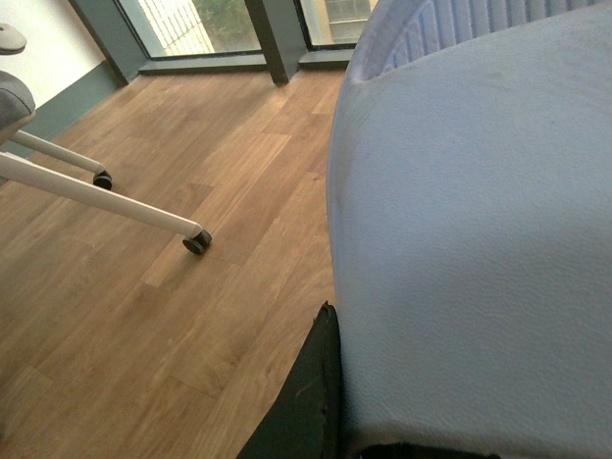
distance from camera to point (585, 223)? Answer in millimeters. Looks like 63 millimeters.
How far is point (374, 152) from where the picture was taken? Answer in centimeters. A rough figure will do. It's 8 centimeters away.
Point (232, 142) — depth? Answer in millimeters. Around 1140 millimeters.
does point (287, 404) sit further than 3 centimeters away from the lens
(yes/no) Yes.
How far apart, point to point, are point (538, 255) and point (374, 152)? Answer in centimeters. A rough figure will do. It comes to 3 centimeters.
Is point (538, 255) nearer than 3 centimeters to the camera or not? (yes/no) No.
